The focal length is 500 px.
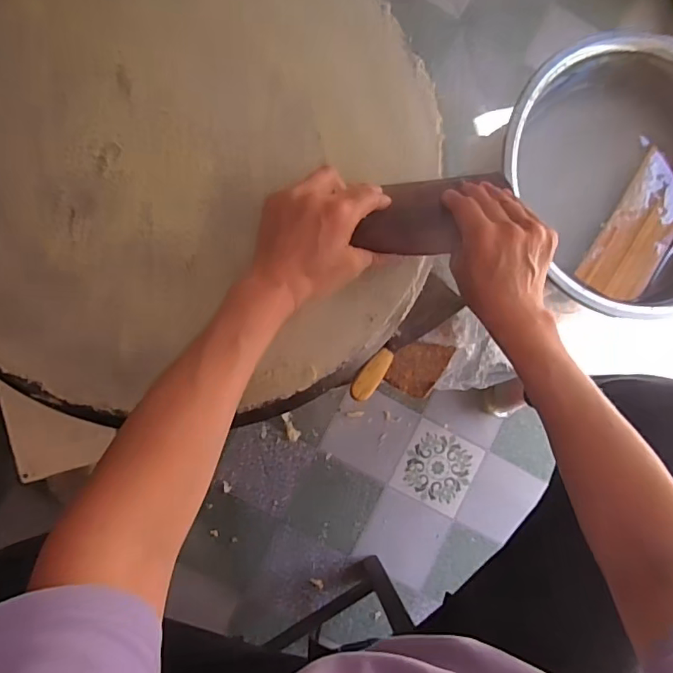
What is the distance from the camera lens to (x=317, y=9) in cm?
49.5

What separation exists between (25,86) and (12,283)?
171mm

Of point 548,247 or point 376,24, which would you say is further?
point 376,24

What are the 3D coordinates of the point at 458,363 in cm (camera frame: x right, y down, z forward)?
(17.0, 4.0, 68.6)

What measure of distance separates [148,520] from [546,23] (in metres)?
1.121

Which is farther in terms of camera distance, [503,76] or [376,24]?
[503,76]

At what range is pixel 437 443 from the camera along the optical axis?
0.906 meters

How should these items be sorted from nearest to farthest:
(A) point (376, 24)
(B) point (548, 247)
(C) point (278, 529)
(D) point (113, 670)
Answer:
(D) point (113, 670) < (B) point (548, 247) < (A) point (376, 24) < (C) point (278, 529)

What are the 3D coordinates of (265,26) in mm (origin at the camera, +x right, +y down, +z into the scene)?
(-65, -285, 480)

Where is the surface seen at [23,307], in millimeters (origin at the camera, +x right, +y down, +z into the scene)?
(-264, -23, 427)

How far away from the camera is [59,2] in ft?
1.505

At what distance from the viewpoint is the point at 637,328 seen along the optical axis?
1495mm

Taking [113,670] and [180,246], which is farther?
[180,246]

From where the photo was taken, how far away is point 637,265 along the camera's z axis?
650 mm

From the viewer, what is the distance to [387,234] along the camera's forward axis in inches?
17.95

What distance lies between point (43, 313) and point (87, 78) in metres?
0.210

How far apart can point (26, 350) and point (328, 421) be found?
0.541 meters

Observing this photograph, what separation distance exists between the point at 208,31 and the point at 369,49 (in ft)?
0.491

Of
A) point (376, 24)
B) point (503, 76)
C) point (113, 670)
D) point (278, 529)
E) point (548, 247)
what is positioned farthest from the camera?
point (503, 76)

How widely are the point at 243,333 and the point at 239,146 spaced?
0.660ft

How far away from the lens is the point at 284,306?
0.382 m

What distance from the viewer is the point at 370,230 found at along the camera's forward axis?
45.7cm

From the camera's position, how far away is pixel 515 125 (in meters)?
0.581
